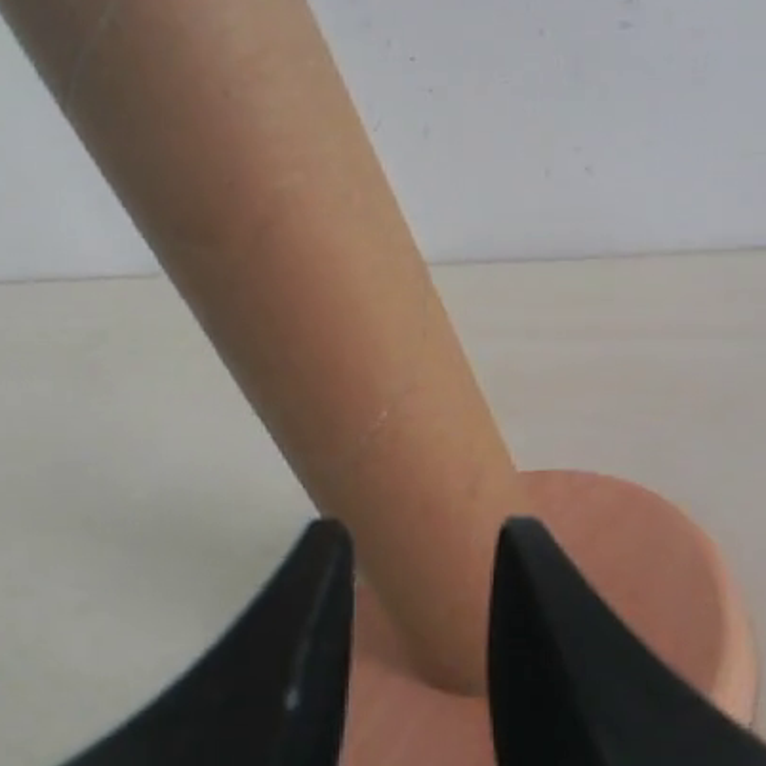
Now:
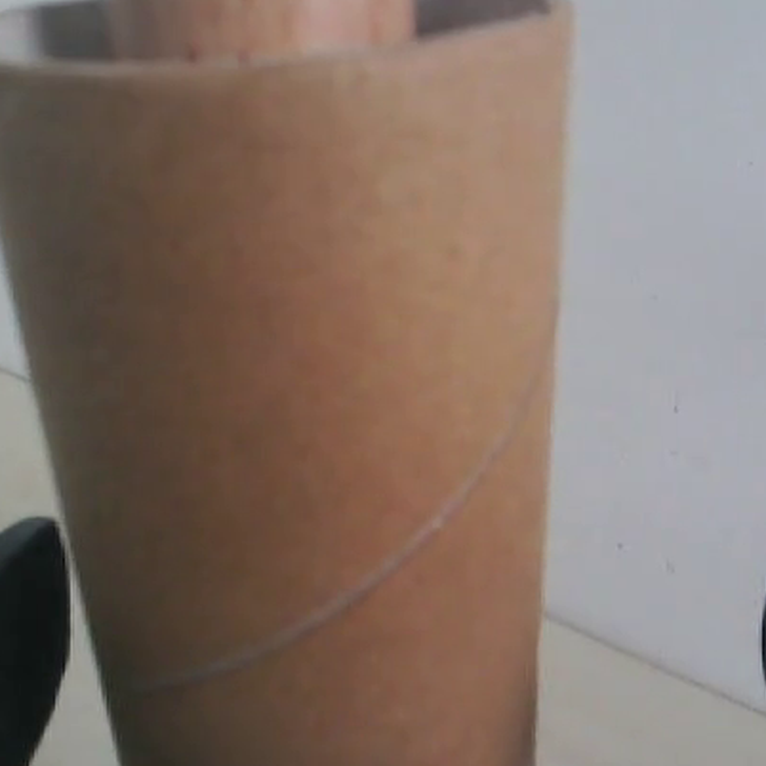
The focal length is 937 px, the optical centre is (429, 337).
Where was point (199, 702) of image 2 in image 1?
[105, 65]
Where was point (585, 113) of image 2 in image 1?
out of view
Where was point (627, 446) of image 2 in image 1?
[518, 82]
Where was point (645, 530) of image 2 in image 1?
[559, 148]
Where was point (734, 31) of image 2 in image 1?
out of view
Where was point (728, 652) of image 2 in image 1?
[657, 217]
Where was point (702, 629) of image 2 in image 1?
[631, 209]
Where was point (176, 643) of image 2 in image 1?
[76, 30]
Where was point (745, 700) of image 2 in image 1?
[684, 250]
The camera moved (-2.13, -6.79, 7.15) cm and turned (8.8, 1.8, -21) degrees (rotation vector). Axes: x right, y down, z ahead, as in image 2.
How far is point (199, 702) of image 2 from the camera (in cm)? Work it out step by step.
In image 1: (105, 65)
Lens distortion: small
Corrected for the turn = (105, 65) rotated by (-8.8, -1.8, 21) degrees = (176, 112)
Disparity in y = 112 - 702 = -590 px
Pixels from centre = 112 - 337 = -225 px
Depth = (focal length * move down - pixels from centre * move ahead) / disparity = (937 * (-6.79) - (-225) * 7.15) / (-590) = (-6362.23 - (-1608.75)) / (-590) = -4753.48 / (-590) = 8.1 cm
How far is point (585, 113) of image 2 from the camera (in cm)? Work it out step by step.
In image 1: out of view, so can't triangulate
Depth ≈ 29.5 cm
